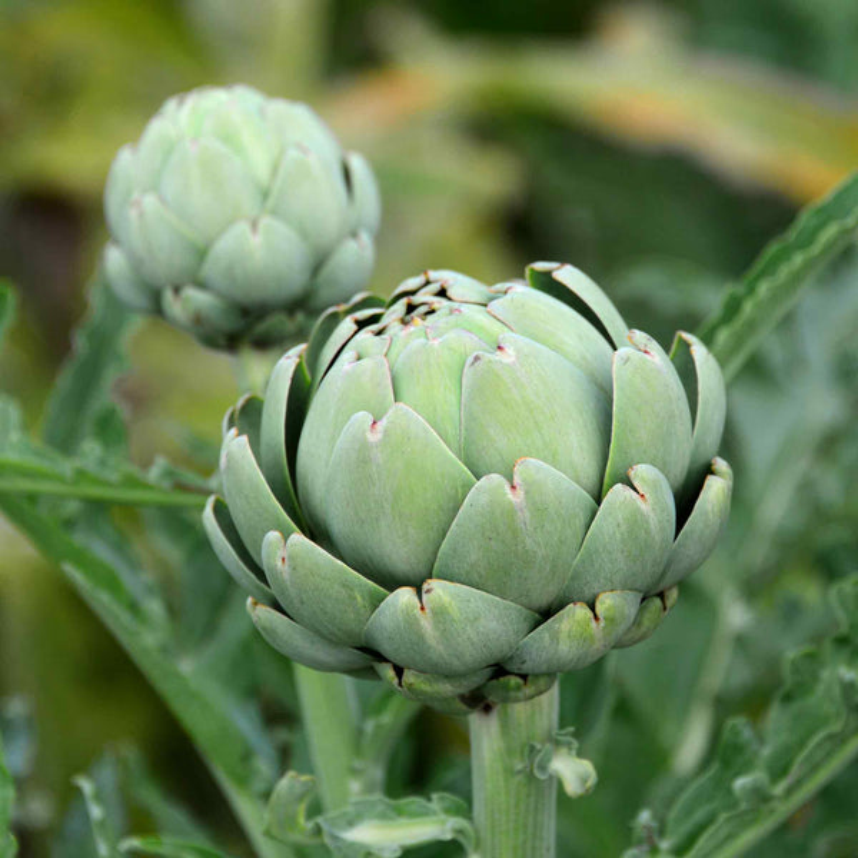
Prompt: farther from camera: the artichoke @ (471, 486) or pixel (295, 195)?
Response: Pixel (295, 195)

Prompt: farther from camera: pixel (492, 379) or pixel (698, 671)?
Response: Pixel (698, 671)

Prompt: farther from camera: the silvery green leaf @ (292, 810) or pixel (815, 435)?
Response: Pixel (815, 435)

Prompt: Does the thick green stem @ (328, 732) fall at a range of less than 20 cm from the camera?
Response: No

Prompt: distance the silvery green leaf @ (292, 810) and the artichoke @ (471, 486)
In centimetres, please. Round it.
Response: About 11 cm

